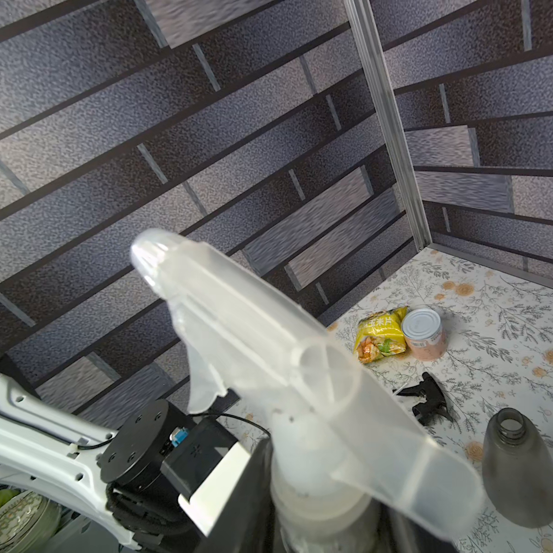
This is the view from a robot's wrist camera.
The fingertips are 406 mm off the work surface.
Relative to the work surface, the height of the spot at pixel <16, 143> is 588 mm.
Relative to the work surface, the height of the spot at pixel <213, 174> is 415 mm.
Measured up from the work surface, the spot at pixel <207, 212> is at 364 mm.
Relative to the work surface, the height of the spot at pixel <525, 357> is 0 mm.
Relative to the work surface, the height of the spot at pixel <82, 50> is 651 mm.
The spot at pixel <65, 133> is 573 mm above the work surface.
